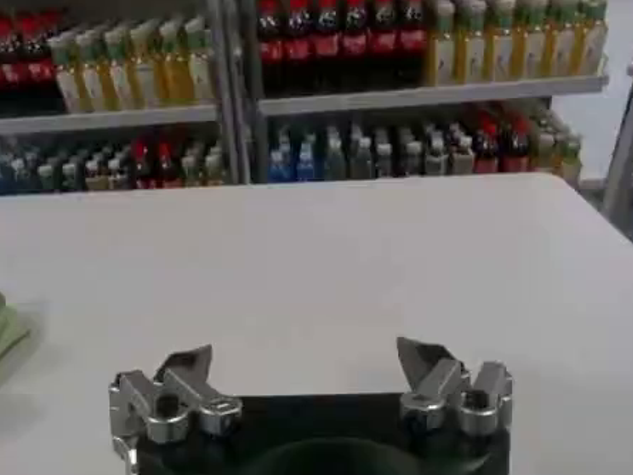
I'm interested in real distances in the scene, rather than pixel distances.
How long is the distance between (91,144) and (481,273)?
1.429 meters

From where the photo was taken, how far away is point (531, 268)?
40.4cm

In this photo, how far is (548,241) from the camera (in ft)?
1.438

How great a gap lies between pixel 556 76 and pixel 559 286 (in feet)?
3.455

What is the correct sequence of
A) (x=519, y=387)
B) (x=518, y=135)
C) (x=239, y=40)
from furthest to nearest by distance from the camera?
(x=518, y=135), (x=239, y=40), (x=519, y=387)

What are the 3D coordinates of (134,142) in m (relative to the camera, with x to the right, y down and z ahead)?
(-0.532, -0.275, 1.336)

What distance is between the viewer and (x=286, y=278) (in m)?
0.410

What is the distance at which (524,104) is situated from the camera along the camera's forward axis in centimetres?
145.3

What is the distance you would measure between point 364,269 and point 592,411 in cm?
19.8

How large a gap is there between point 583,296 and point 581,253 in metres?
0.064

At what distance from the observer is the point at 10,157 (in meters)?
1.352

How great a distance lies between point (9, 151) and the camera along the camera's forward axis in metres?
1.497

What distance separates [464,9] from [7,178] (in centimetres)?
132.9

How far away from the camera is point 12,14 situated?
1.307 meters

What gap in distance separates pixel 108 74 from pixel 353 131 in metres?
0.685

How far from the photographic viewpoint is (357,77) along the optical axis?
1.232 metres

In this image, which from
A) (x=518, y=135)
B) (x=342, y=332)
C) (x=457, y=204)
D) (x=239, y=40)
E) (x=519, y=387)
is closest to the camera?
(x=519, y=387)

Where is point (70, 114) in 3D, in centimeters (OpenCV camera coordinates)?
(-66.9, -33.4, 123.1)

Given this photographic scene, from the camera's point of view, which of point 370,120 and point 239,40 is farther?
point 370,120

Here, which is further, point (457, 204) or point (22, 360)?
point (457, 204)

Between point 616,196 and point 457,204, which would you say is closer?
point 457,204

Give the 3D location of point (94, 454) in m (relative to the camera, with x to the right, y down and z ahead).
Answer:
(-0.131, 0.128, 0.262)

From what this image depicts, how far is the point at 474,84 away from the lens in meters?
1.222
